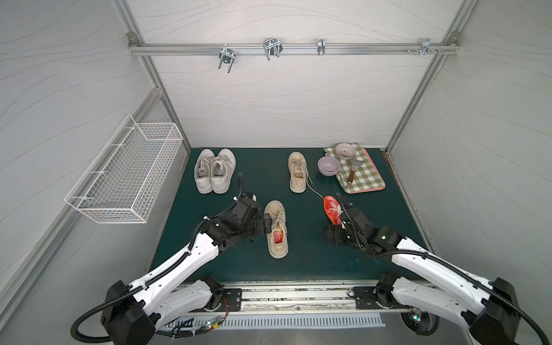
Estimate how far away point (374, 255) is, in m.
0.553
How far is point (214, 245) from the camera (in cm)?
51.1
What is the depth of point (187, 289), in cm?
58.1
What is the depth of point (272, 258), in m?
0.847
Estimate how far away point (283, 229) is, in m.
0.847
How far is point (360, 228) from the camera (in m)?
0.597
